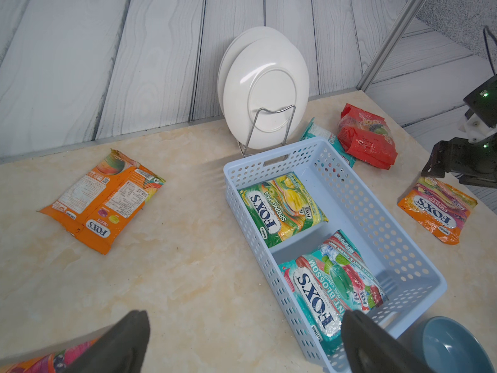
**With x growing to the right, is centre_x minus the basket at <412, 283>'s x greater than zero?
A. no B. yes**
A.

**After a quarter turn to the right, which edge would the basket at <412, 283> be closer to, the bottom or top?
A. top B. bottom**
B.

